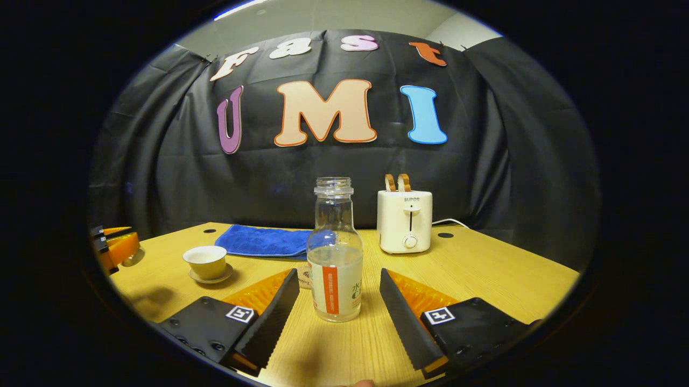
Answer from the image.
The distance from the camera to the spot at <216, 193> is 25.6 inches.
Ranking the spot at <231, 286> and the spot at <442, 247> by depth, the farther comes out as the spot at <442, 247>.
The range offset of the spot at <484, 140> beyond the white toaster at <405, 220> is 6.1 inches.
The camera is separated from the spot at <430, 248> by 16.6 inches.
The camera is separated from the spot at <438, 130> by 21.9 inches.
